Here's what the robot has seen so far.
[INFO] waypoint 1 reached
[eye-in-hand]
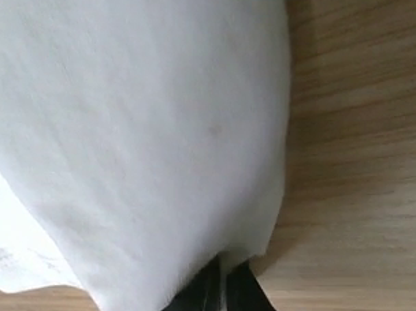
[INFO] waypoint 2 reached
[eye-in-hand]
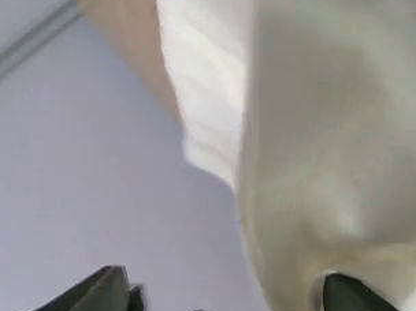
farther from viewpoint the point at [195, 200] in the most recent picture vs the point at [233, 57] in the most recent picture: The point at [195, 200] in the most recent picture
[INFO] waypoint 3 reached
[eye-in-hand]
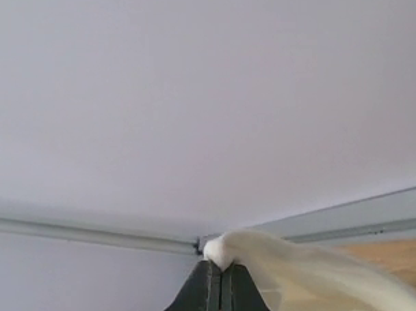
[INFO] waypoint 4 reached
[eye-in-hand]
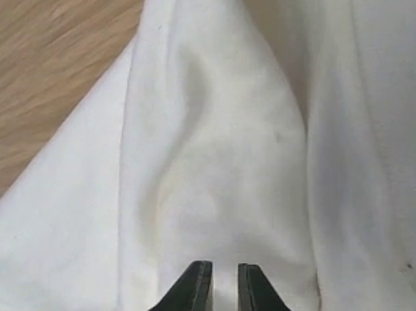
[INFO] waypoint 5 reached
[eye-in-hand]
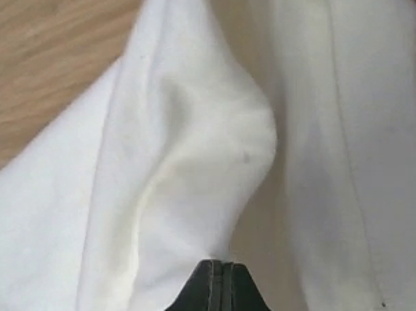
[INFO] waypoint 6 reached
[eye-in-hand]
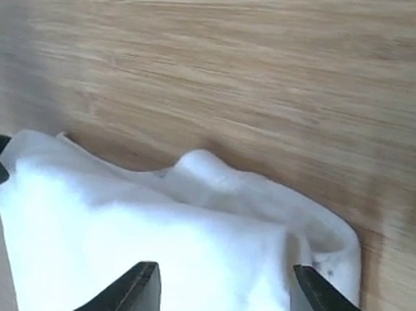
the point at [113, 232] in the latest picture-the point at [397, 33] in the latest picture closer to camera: The point at [397, 33] in the latest picture
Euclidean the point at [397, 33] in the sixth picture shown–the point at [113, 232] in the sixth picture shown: 13.0 cm
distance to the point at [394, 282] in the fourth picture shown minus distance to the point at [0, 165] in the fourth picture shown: -18.9 cm
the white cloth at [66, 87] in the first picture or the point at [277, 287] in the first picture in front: The white cloth at [66, 87] in the first picture
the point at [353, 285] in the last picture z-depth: 16.1 cm
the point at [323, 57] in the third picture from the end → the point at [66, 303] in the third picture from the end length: 21.9 cm
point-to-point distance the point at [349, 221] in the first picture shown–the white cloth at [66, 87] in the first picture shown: 6.4 cm
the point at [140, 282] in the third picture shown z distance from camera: 89.9 cm
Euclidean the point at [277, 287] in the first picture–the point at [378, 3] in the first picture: 9.3 cm
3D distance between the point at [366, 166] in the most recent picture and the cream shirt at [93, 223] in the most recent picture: 11.9 cm
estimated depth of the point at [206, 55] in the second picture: 22.9 cm
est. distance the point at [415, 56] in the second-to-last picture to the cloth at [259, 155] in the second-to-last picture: 4.9 cm
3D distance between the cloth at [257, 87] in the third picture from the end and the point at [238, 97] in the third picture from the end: 0.7 cm
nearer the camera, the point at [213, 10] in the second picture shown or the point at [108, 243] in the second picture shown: The point at [213, 10] in the second picture shown
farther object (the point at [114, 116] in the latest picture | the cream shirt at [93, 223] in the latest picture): The point at [114, 116] in the latest picture
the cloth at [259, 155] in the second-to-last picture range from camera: 15.4 cm
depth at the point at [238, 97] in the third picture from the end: 15.4 cm
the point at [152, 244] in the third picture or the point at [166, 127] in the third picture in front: The point at [166, 127] in the third picture
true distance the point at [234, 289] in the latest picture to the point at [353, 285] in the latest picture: 3.7 cm
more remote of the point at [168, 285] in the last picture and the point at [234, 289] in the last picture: The point at [168, 285] in the last picture
